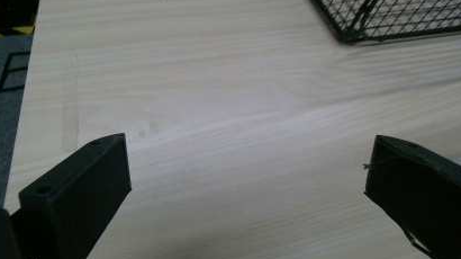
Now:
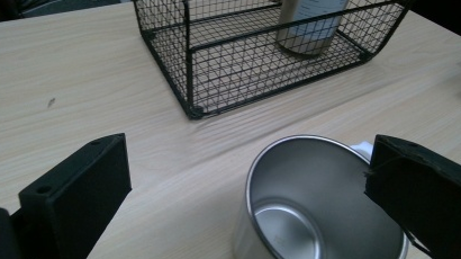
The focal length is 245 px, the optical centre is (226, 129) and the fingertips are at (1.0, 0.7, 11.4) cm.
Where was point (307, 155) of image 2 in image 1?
out of view
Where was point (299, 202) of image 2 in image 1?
out of view
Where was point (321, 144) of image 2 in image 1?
out of view
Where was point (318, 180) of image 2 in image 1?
out of view
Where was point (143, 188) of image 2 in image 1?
[285, 113]
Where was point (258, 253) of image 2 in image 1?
out of view
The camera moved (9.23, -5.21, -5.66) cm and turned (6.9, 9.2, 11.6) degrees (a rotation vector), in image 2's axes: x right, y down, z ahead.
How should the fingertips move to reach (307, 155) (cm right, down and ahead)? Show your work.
Same point in image 1: out of view, so can't triangulate
Estimated depth ≈ 17.1 cm
Right of the camera = (x − centre x) × depth / focal length = (307 − 226) × 17.1 / 245 = 5.7 cm
Down from the camera = (y − centre y) × depth / focal length = (155 − 129) × 17.1 / 245 = 1.8 cm
From the fingertips = (right, down, depth) − fingertips = (5.7, 1.8, 17.1) − (1.0, 0.7, 11.4) = (4.7, 1.1, 5.7) cm
Would the fingertips close on that exact spot? no
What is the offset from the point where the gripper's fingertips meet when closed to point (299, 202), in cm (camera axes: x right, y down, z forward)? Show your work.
Same point in image 1: out of view, so can't triangulate
Estimated depth ≈ 21.4 cm
Right of the camera = (x − centre x) × depth / focal length = (299 − 226) × 21.4 / 245 = 6.4 cm
Down from the camera = (y − centre y) × depth / focal length = (202 − 129) × 21.4 / 245 = 6.4 cm
From the fingertips = (right, down, depth) − fingertips = (6.4, 6.4, 21.4) − (1.0, 0.7, 11.4) = (5.4, 5.7, 10.0) cm
Would the fingertips close on that exact spot? no
